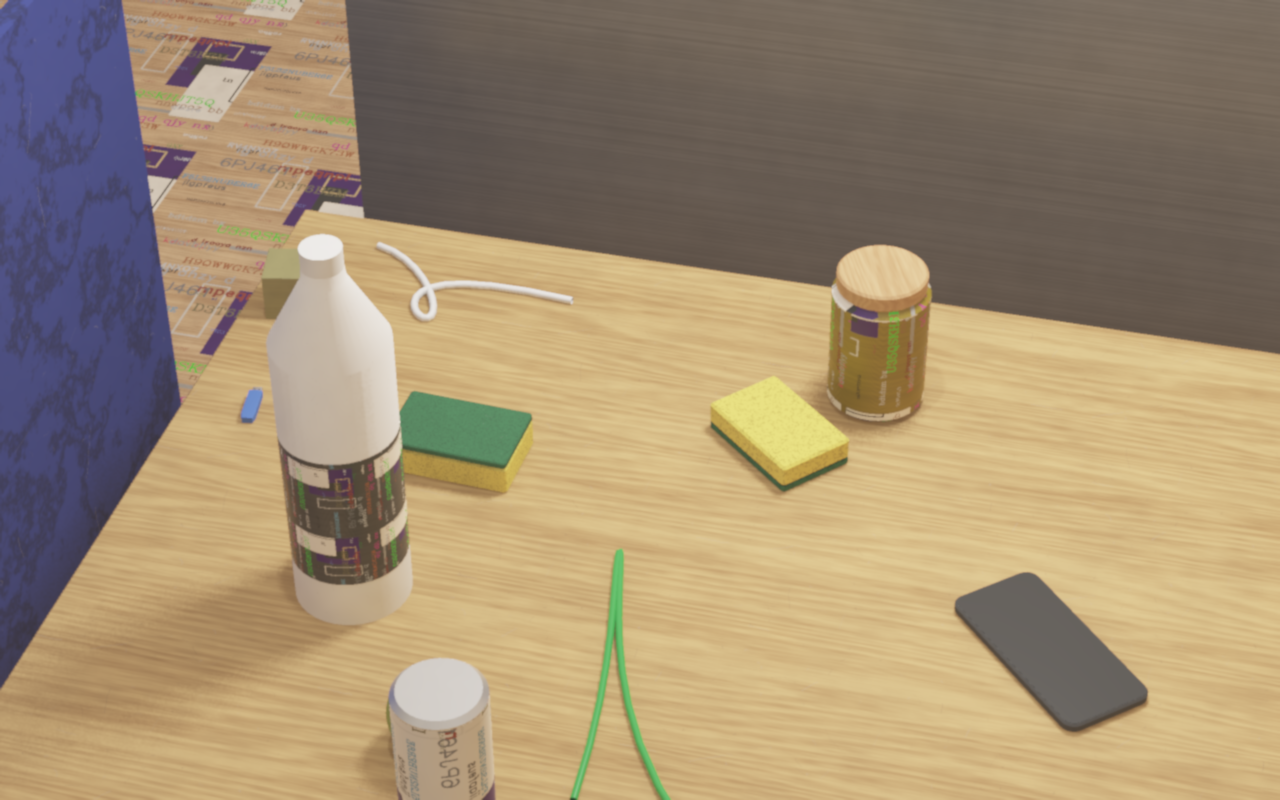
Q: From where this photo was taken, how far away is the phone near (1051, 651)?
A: 1.91 metres.
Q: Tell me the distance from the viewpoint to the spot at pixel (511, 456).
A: 2.05 metres.
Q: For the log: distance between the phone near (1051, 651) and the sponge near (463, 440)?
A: 0.49 metres.
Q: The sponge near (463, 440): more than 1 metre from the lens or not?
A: Yes.
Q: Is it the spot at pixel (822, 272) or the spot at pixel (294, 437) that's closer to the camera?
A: The spot at pixel (294, 437).
